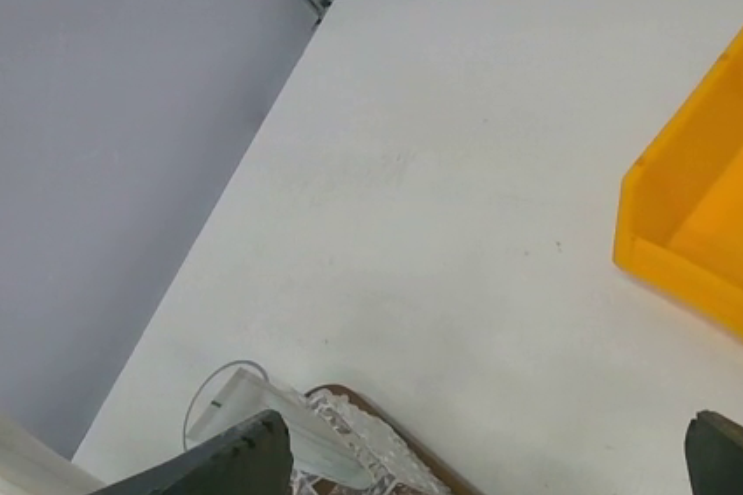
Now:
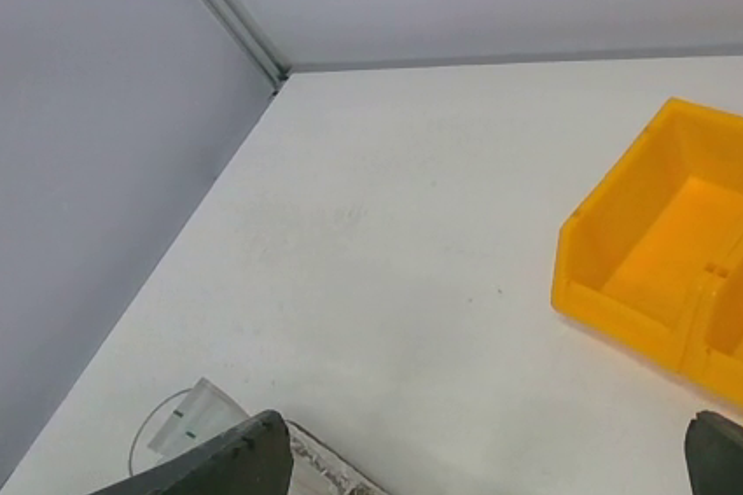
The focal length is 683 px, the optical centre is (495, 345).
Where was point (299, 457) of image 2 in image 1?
[346, 440]
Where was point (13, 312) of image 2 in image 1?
[75, 270]
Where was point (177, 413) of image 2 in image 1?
[214, 403]
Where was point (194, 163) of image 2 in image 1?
[241, 105]
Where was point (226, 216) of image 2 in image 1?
[273, 162]
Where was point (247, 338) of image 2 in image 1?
[299, 294]
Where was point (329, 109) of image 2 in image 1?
[373, 39]
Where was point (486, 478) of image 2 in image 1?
[545, 451]
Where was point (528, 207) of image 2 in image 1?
[588, 146]
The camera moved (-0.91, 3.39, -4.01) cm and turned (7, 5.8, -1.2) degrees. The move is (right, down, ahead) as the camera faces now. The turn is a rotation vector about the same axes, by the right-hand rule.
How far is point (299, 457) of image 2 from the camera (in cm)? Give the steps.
Match in image 1: (346, 440)
Lens distortion: small
Without the rotation = (346, 440) rotated by (-7, -5.8, 1.2) degrees = (264, 527)
Shift in y = 527 − 457 = 70 px
Pixels from centre = 527 − 345 = 182 px
Depth = (focal length × move down − pixels from centre × move ahead) ÷ shift = (683 × 3.39 − 182 × (-4.01)) ÷ 70 = (2315.37 − (-729.82)) ÷ 70 = 3045.19 ÷ 70 = 43.5 cm
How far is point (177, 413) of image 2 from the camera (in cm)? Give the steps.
Match in image 1: (214, 403)
Lens distortion: small
Without the rotation = (214, 403) rotated by (-7, -5.8, 1.2) degrees = (121, 486)
Shift in y = 486 − 413 = 73 px
Pixels from centre = 486 − 345 = 141 px
Depth = (focal length × move down − pixels from centre × move ahead) ÷ shift = (683 × 3.39 − 141 × (-4.01)) ÷ 73 = (2315.37 − (-565.41)) ÷ 73 = 2880.78 ÷ 73 = 39.5 cm
